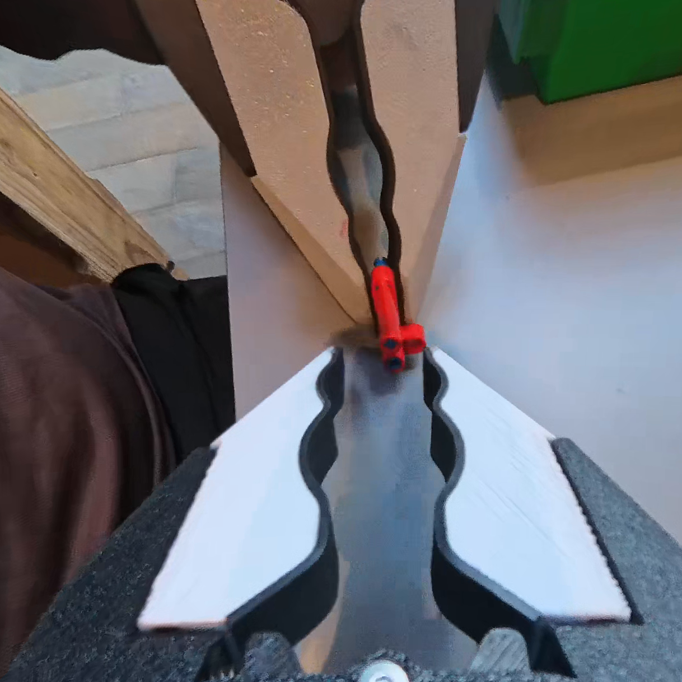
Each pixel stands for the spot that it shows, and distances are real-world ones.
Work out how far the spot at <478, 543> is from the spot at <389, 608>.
Close to 8.4 cm.
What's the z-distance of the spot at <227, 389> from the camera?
Close to 30.2 cm.
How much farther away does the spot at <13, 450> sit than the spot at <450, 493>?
Approximately 12.2 cm.
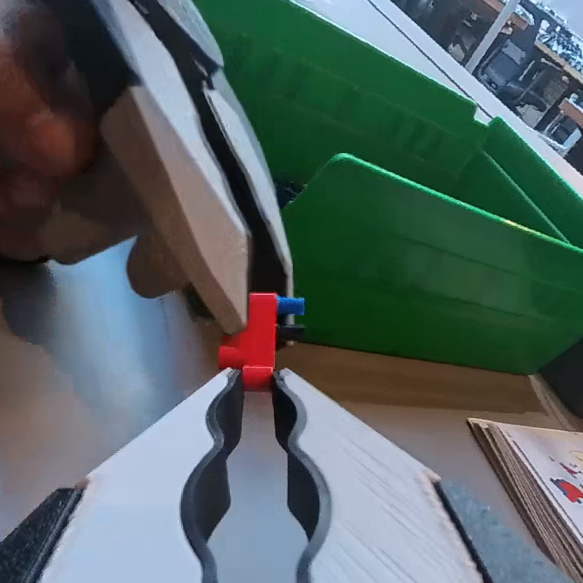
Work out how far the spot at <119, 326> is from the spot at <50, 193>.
Close to 7.0 cm.
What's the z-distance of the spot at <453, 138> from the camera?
Close to 51.3 cm.
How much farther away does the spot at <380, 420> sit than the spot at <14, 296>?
Approximately 6.1 cm.
